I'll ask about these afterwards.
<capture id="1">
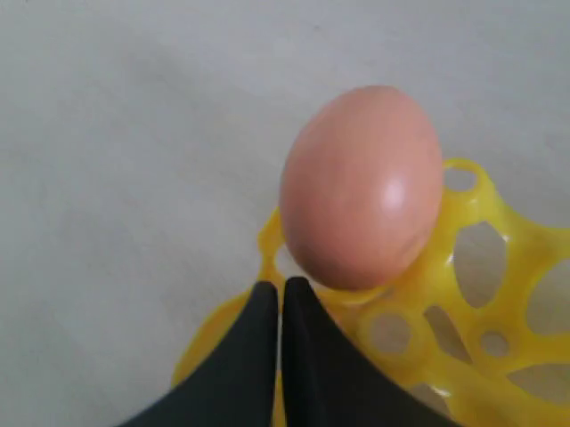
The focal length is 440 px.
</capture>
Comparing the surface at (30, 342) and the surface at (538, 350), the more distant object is the surface at (30, 342).
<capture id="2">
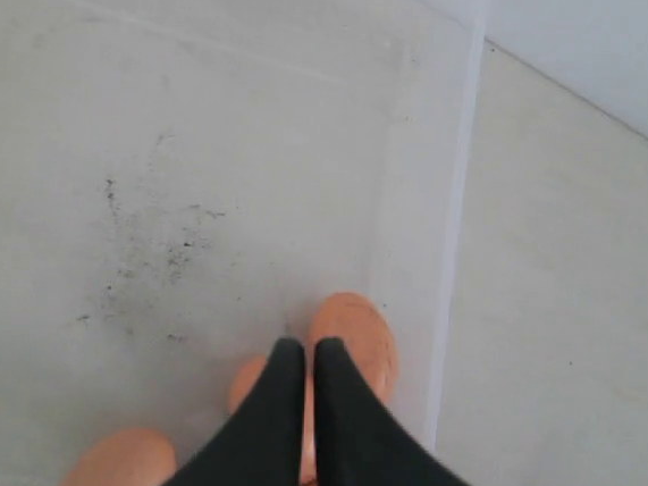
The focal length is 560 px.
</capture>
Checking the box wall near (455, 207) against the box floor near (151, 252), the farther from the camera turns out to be the box wall.
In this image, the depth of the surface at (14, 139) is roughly 273 mm.
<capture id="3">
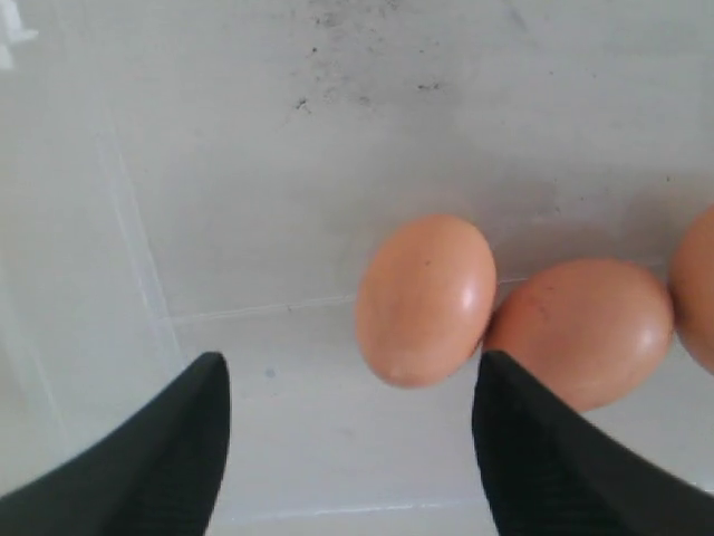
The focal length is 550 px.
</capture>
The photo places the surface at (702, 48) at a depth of 169 mm.
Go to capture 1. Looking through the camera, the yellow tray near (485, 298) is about 151 mm away.
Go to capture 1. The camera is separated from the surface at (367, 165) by 106 mm.
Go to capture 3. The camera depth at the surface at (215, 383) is 109 mm.
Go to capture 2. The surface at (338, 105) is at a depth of 321 mm.
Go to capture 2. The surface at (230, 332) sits 285 mm from the camera.
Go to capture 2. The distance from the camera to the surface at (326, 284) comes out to 301 mm.
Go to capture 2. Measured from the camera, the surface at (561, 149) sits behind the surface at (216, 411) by 82 mm.
